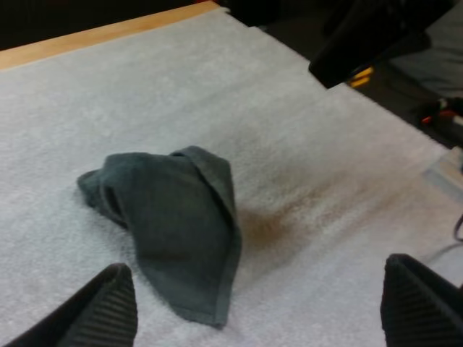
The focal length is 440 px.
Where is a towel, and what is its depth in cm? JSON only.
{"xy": [174, 200], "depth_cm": 43.8}
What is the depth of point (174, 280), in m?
0.449
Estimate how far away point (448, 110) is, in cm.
119.7
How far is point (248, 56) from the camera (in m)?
0.799
